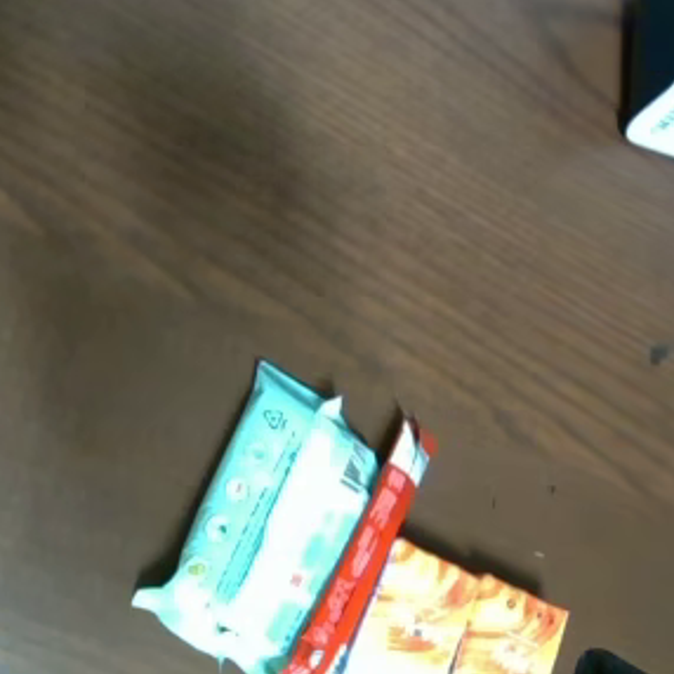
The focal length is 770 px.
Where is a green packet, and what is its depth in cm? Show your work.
Pixel: (291, 489)
Endpoints: (199, 650), (334, 398)
Size in pixels = √((334 − 199)² + (650 − 398)²) = 286 px
Physical size ≈ 12.9 cm
Distance = focal length × physical size ÷ size in pixels = 770 × 12.9 ÷ 286 = 34.7 cm
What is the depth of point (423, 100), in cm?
41.2
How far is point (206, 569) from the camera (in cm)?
32.1
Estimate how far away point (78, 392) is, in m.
0.338
